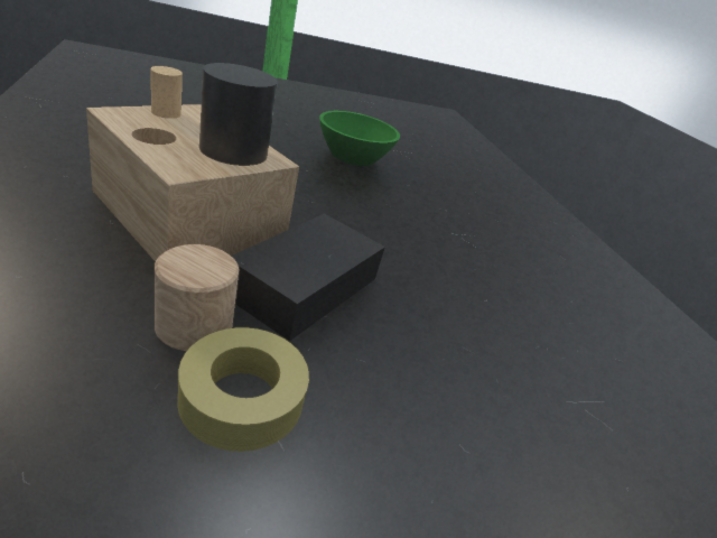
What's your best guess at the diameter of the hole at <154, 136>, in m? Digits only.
0.027

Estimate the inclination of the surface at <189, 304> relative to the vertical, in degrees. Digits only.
0

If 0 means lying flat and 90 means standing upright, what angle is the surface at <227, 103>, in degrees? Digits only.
90

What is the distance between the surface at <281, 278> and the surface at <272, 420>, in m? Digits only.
0.091

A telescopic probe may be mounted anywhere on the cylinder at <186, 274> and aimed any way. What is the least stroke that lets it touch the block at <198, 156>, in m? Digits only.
0.029

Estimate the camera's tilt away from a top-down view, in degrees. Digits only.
57

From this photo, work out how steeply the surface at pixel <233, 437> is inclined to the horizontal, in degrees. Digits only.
90

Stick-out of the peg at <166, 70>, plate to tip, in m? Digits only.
0.030

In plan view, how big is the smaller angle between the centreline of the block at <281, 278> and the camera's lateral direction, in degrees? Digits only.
56

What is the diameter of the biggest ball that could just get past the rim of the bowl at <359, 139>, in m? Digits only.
0.081

